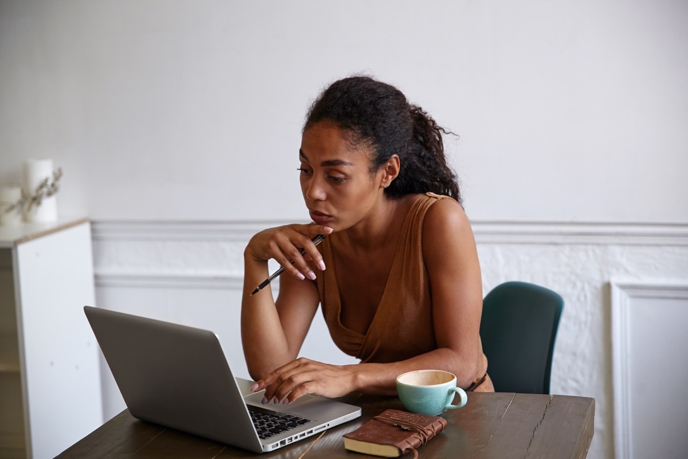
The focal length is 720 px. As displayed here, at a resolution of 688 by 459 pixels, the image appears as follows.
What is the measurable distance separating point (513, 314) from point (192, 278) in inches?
56.2

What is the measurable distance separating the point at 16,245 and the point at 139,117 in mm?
704

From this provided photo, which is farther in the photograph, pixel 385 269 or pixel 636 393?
pixel 636 393

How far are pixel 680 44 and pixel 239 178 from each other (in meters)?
1.61

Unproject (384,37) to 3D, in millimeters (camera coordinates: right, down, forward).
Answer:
(147, -689, 2592)

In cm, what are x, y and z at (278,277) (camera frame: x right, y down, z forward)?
(-25, 18, 273)

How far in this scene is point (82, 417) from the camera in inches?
112

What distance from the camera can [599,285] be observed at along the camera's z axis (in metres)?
2.53

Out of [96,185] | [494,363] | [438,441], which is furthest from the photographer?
[96,185]

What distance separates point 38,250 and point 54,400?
0.56 m

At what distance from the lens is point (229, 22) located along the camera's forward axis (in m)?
2.73

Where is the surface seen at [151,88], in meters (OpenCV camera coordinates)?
(-0.76, -0.55, 2.84)

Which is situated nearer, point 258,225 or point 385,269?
point 385,269

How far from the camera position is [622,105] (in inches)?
95.4

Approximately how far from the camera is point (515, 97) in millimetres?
2504

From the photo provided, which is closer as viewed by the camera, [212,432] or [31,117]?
[212,432]

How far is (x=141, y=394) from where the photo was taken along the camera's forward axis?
130cm

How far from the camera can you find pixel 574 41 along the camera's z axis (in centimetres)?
244

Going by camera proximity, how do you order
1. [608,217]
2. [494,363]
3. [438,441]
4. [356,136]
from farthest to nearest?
1. [608,217]
2. [494,363]
3. [356,136]
4. [438,441]

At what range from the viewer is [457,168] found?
258 cm

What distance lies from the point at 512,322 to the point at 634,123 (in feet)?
3.07

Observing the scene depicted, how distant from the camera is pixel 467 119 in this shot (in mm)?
2553

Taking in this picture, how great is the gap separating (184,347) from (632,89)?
1.86 m
